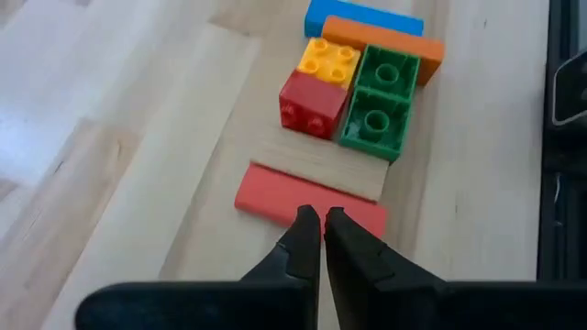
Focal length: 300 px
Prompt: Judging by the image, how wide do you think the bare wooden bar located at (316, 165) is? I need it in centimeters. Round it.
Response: 2

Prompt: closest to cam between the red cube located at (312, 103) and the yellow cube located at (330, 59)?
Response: red cube

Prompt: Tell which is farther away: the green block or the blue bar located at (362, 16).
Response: blue bar

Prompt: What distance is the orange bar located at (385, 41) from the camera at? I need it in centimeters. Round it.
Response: 17

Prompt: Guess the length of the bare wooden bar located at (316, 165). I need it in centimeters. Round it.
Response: 7

